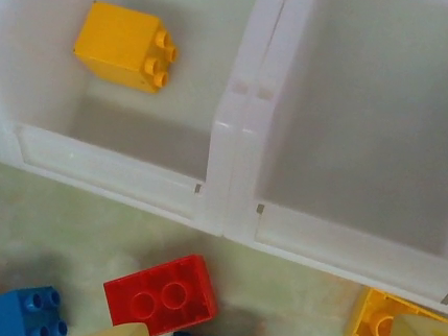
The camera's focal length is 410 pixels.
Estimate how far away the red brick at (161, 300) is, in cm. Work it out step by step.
Real size ≈ 3.2 cm
Edge pixels: (151, 267), (171, 331)
Apparent size = √((171 - 151)² + (331 - 267)²) = 67 px
Depth = focal length × real size / apparent size = 410 × 3.2 / 67 = 19.6 cm
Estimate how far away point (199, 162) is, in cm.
22.9
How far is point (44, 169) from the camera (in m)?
0.200
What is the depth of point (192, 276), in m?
0.201
